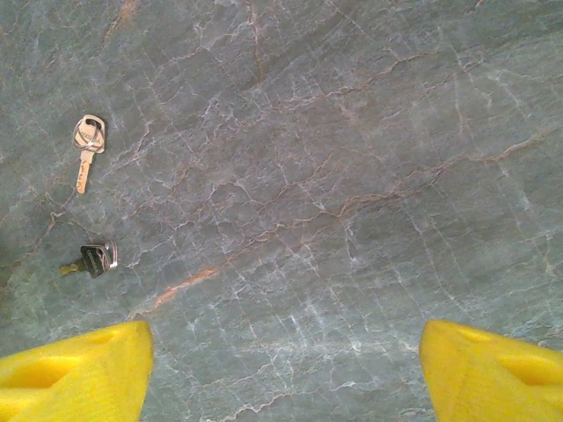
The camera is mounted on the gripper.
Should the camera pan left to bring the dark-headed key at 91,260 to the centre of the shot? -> yes
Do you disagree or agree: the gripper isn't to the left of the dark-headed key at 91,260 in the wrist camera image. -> agree
